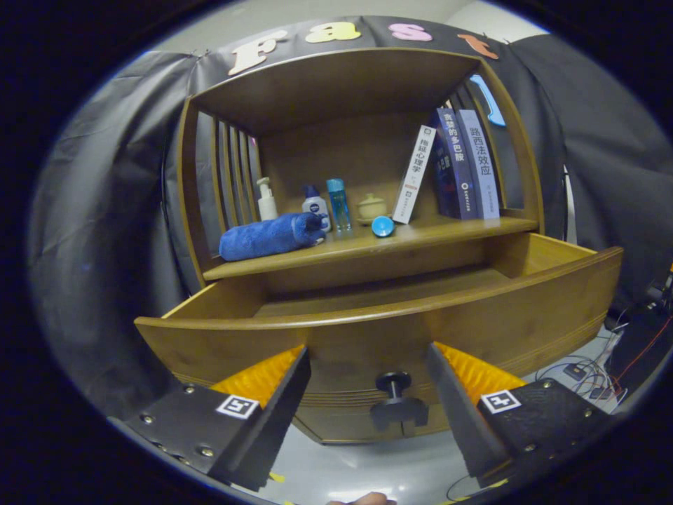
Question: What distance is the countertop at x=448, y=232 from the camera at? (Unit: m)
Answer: about 0.290 meters

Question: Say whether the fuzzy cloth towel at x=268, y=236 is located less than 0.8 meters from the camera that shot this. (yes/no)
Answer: yes

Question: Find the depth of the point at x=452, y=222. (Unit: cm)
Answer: about 37.9 centimeters

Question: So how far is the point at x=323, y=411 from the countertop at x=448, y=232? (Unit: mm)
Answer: about 292 millimeters

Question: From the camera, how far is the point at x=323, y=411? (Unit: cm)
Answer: about 16.1 centimeters

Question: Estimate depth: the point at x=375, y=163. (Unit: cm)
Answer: about 59.2 centimeters

